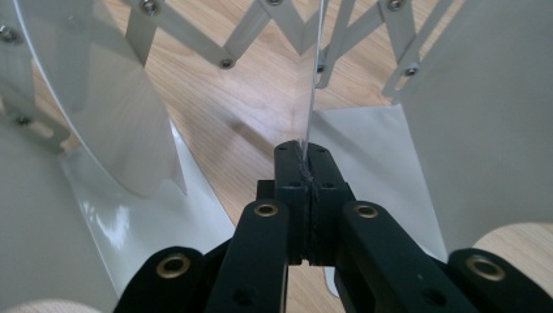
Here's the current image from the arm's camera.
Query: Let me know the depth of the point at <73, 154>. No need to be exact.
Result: approx. 21 cm
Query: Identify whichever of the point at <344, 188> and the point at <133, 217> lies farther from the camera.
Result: the point at <133, 217>
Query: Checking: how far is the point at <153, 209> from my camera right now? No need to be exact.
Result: approx. 20 cm
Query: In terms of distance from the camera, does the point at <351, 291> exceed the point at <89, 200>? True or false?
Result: false
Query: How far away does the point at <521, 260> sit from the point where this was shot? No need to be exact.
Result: approx. 19 cm
